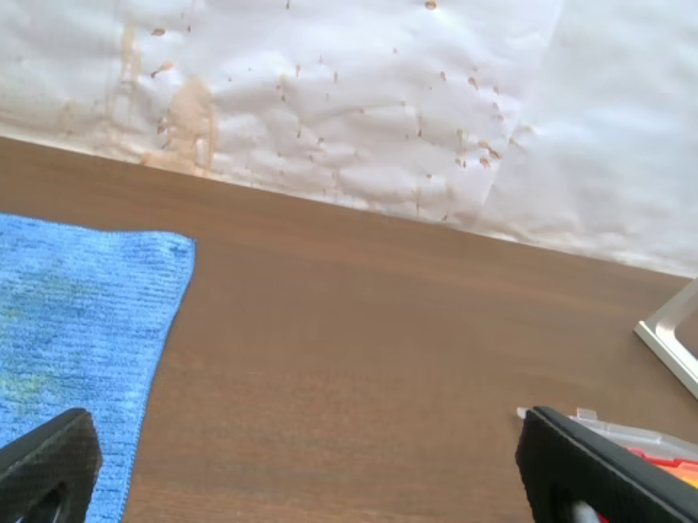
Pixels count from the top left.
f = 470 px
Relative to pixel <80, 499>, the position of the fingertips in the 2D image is higher.
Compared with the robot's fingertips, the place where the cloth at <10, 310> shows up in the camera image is higher.
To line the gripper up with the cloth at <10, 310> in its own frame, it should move 21.8 centimetres to the left and 10.6 centimetres down.
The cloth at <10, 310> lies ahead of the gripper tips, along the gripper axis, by 20.1 centimetres.
